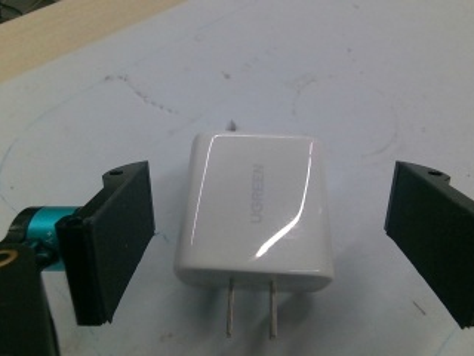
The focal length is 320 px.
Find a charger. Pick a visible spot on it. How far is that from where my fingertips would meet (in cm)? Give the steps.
Where the fingertips would meet: pixel (269, 199), depth ≈ 11.4 cm
Charger: pixel (255, 241), depth ≈ 9.5 cm
Forward = object depth - fingertip depth = 9.5 - 11.4 = -1.9 cm
Right of the fingertips ≈ -0.6 cm
Down from the fingertips ≈ 1.1 cm
Distance = √(forward² + right² + down²) = √((-1.9)² + (-0.6)² + 1.1²) = 2.3 cm
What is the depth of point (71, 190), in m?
0.132
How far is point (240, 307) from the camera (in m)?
0.112
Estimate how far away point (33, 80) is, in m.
0.161
